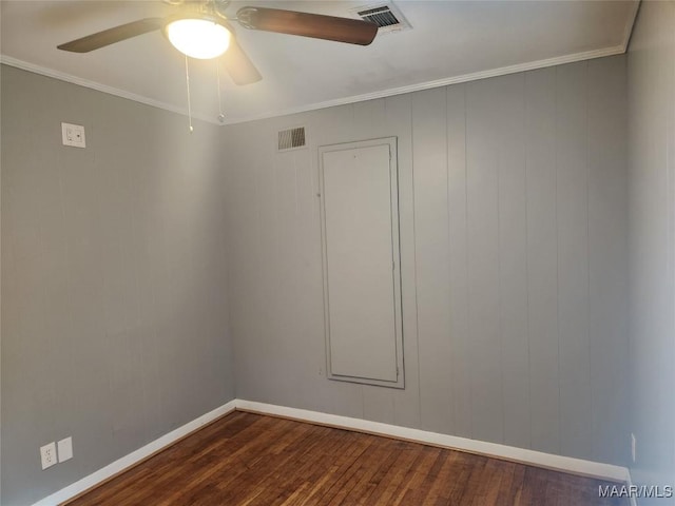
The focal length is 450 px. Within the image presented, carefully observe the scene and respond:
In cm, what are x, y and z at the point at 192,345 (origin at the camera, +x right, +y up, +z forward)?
(-109, -69, 334)

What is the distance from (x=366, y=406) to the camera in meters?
3.23

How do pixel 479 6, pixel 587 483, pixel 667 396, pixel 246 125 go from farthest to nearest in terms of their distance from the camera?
pixel 246 125, pixel 587 483, pixel 479 6, pixel 667 396

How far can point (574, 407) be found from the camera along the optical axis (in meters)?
2.59

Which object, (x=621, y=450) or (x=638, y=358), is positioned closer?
(x=638, y=358)

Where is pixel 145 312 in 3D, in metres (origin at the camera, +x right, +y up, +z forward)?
(-1.29, -0.40, 2.98)

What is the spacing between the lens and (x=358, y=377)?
3234mm

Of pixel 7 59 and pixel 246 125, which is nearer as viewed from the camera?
pixel 7 59

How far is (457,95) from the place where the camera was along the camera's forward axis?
9.24ft

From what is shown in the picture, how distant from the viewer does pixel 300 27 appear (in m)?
1.61

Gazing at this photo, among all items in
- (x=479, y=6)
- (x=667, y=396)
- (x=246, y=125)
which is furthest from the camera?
(x=246, y=125)

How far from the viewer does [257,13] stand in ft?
5.06

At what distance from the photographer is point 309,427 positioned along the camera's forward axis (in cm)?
334

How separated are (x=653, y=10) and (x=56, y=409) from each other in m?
3.31

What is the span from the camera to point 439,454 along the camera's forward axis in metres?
2.85

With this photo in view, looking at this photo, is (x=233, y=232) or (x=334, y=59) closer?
(x=334, y=59)

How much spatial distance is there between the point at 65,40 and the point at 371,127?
1817 mm

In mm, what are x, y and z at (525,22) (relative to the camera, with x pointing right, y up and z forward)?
(898, 1100, 2125)

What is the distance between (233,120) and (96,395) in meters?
2.22

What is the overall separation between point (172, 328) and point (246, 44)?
1964mm

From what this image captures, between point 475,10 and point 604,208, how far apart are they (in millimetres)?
1297

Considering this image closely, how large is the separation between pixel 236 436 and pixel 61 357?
132 centimetres

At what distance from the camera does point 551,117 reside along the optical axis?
258 centimetres
